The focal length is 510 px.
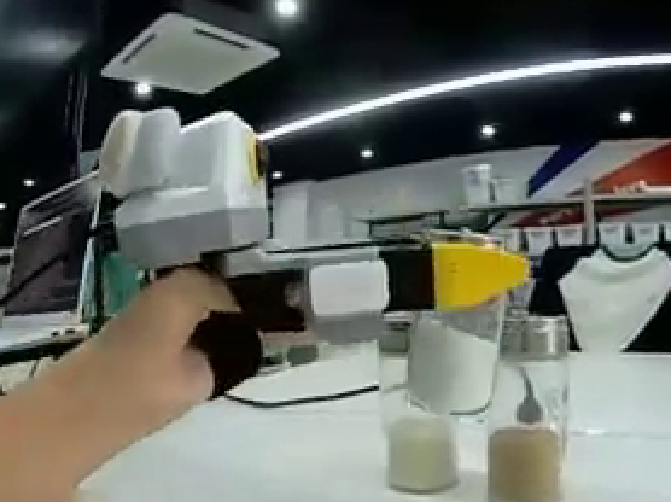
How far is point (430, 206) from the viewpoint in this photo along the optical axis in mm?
5841

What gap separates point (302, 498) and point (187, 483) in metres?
0.110

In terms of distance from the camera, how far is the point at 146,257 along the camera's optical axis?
0.217 metres

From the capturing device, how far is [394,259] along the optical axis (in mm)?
208

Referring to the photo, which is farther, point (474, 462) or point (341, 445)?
point (341, 445)

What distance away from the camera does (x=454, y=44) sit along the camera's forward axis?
383.2 centimetres

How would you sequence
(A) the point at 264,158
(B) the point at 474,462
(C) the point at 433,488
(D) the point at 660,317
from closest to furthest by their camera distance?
(A) the point at 264,158 → (C) the point at 433,488 → (B) the point at 474,462 → (D) the point at 660,317

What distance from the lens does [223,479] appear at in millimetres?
385

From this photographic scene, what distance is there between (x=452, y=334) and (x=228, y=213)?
11.7 centimetres

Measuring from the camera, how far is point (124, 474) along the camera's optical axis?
15.87 inches

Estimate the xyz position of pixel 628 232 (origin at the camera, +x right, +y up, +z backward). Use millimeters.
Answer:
(2837, 282, -4433)

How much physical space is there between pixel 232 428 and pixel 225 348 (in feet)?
1.169

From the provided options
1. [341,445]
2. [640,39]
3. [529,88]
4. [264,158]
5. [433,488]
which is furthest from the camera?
[529,88]

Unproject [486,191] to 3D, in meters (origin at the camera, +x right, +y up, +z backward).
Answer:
(1.609, 0.678, -5.384)

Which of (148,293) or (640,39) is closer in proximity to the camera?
(148,293)

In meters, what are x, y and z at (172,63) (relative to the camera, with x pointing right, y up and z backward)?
(-1.160, 1.321, -3.262)

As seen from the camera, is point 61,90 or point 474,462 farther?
point 61,90

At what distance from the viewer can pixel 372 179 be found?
6128mm

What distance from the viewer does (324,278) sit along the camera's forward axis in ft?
0.655

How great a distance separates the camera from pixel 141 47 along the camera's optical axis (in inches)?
116.23

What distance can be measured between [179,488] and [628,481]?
0.347 metres

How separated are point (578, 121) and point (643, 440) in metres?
5.400

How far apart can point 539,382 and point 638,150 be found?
17.981ft
